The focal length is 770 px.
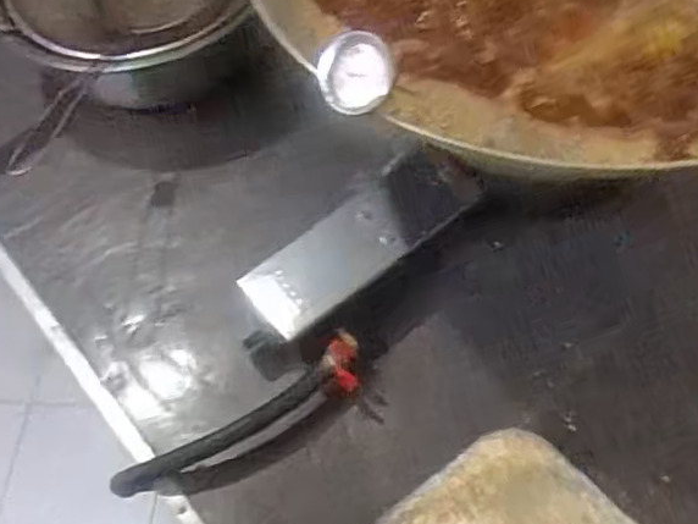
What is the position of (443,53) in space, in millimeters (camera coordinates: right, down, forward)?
(73, -162, 584)

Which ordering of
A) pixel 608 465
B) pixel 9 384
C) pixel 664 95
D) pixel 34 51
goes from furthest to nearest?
pixel 9 384, pixel 34 51, pixel 608 465, pixel 664 95

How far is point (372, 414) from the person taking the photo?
2.332ft

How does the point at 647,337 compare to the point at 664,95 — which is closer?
the point at 664,95

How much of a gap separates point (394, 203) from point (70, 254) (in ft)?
1.126

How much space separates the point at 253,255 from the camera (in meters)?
0.771

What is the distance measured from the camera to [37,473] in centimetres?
157.1

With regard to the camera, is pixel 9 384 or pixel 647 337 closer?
pixel 647 337

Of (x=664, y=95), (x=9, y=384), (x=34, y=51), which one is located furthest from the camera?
(x=9, y=384)

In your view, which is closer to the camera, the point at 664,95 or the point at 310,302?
the point at 664,95

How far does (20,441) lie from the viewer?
157.4cm

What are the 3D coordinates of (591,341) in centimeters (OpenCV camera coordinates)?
(22.7, 7.4, 71.8)

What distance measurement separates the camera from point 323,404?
71.0 cm

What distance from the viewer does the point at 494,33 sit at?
0.585 m

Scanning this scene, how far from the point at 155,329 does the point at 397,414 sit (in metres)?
0.253

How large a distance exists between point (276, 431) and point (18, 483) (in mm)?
1118

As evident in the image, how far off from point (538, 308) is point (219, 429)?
0.311 m

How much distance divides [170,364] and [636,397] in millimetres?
439

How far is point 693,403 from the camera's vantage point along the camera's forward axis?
69.0cm

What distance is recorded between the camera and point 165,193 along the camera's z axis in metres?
0.853

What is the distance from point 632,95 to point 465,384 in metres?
0.302

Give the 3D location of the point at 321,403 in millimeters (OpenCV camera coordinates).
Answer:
(-25, 128, 706)

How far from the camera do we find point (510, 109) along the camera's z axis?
1.829ft
